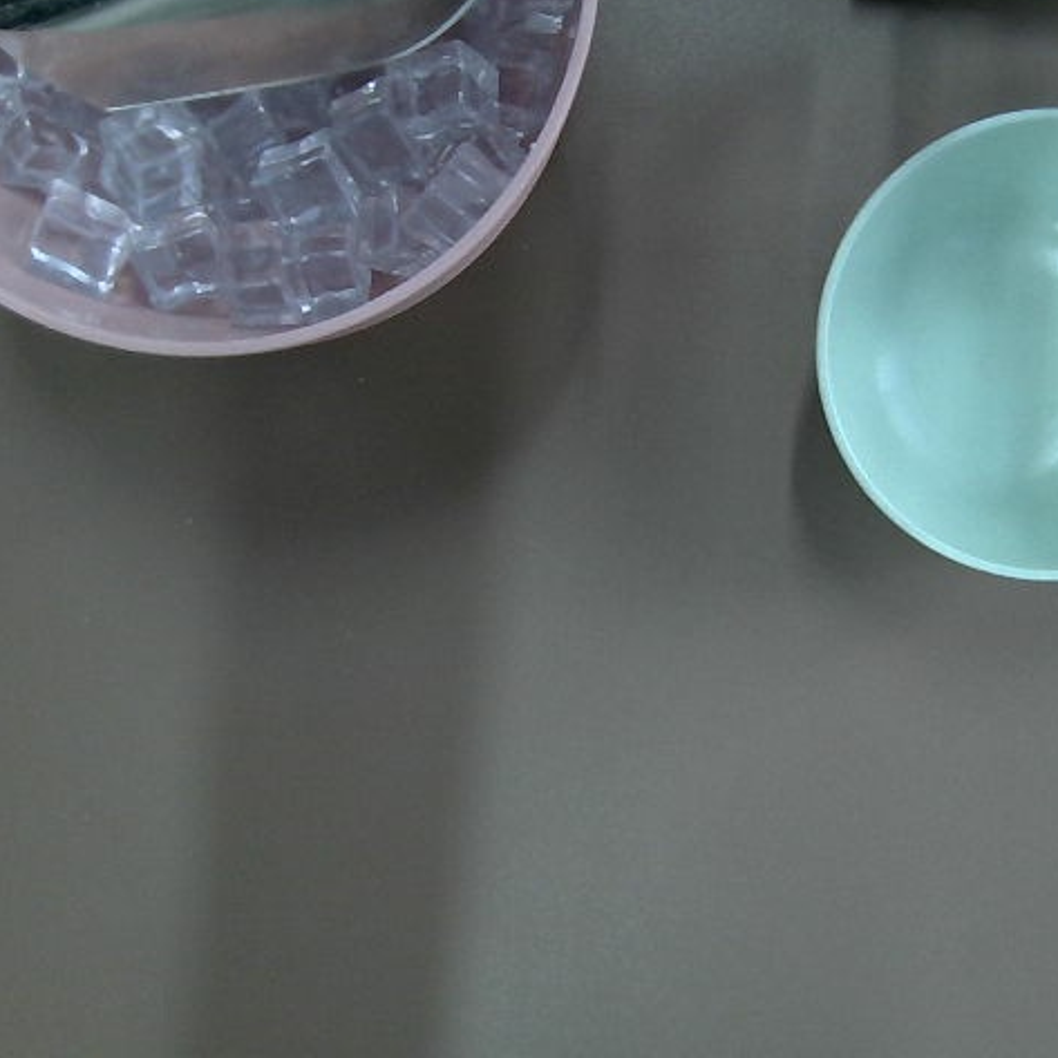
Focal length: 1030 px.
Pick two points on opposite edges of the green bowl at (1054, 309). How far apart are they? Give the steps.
Physical size ≈ 13.5 cm
Edges: (1053, 110), (1053, 578)
Size in the image = 578 − 110 = 468 px
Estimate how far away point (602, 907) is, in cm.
35.7
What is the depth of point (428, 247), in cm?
29.0
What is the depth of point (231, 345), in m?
0.26
